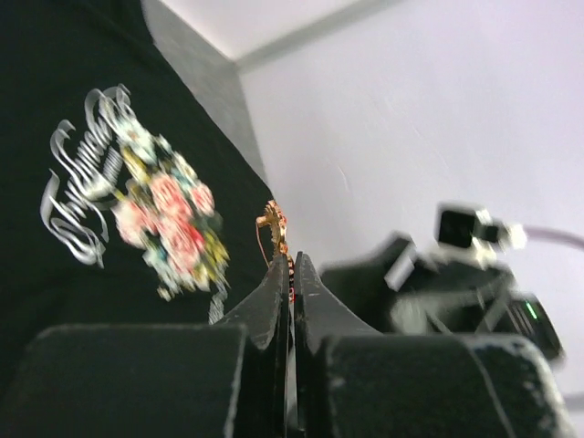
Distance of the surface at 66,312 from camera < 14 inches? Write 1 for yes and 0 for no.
1
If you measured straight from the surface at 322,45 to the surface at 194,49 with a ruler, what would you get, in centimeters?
About 30.3 centimeters
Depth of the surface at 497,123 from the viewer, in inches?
About 27.9 inches
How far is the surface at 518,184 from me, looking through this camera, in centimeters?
About 69.9 centimeters
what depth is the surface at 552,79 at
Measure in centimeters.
About 67.9 centimeters
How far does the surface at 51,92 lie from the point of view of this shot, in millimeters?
About 337 millimeters
